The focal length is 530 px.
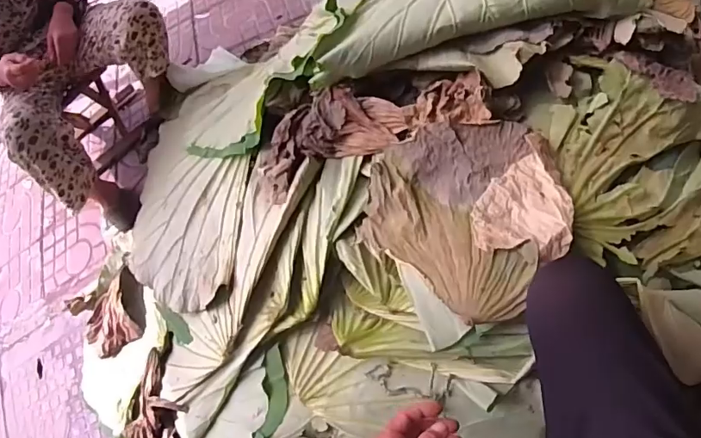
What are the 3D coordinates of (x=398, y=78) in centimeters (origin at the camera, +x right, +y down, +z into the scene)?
(6.9, -21.8, 80.3)

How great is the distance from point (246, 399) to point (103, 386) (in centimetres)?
41.8

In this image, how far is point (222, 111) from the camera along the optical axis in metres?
1.070

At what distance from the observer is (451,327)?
634mm

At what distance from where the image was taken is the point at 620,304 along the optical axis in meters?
0.422

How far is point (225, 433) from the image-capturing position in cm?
83.7

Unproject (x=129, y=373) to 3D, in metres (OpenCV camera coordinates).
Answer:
(-0.468, 0.299, 0.982)

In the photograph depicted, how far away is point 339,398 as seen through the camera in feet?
2.464

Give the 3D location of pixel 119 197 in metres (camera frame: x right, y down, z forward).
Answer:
(-0.566, -0.049, 1.186)

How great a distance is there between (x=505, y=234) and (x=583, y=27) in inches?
14.19

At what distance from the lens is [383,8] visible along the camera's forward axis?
0.764m

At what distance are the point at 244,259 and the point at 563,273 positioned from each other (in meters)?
0.532

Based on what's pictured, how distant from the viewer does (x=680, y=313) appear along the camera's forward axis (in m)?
0.532

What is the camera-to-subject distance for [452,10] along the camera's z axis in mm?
691

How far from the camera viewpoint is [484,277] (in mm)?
605
